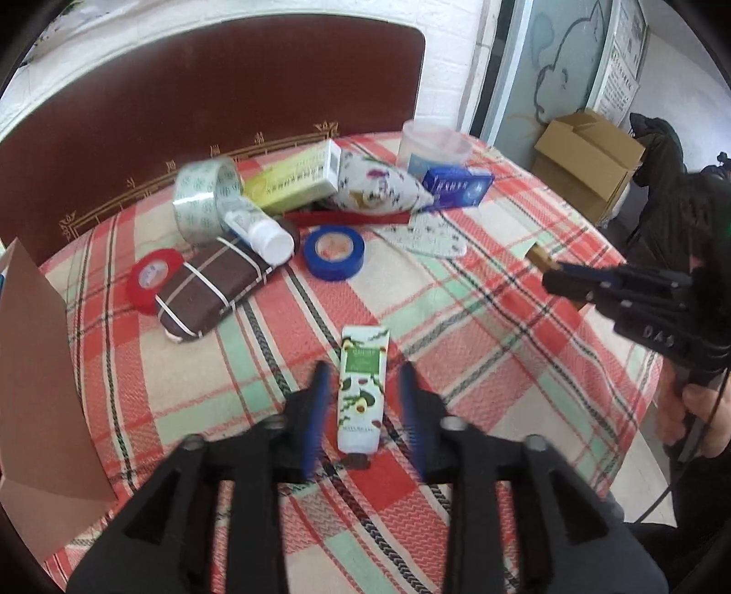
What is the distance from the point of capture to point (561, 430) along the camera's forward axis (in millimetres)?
160

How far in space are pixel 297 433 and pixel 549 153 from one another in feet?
3.64

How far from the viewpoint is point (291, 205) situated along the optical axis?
24.1 cm

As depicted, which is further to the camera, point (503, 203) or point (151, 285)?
point (503, 203)

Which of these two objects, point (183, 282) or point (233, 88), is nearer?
point (183, 282)

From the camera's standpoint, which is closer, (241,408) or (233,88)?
(241,408)

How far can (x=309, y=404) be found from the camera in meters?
0.09

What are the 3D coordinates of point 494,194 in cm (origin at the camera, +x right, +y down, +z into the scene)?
(18.4, -15.1, 35.5)

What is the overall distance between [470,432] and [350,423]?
0.09 metres

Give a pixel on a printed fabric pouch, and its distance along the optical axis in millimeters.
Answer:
(379, 188), 235 millimeters

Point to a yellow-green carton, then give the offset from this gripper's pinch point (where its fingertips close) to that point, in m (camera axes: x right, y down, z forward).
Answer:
[297,178], offset (-0.062, -0.144, 0.103)

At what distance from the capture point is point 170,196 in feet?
0.96

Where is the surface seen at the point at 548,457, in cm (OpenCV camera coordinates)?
(5.2, 4.5, 5.8)

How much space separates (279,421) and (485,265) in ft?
0.80

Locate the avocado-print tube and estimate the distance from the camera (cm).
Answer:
(362, 393), 16.3 cm

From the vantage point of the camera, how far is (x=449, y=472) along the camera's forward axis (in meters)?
0.07

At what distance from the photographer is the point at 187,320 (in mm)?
169

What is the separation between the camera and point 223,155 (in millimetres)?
308

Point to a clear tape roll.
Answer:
(206, 197)

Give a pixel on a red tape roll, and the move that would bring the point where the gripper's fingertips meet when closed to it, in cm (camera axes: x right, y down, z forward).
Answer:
(149,279), offset (-19.5, -5.3, 6.7)

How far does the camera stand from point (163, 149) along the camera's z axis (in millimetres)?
258

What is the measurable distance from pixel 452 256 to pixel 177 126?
0.37 m

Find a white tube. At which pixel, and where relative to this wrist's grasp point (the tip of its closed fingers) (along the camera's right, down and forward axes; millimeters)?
(261, 231), offset (-75, -84, 58)
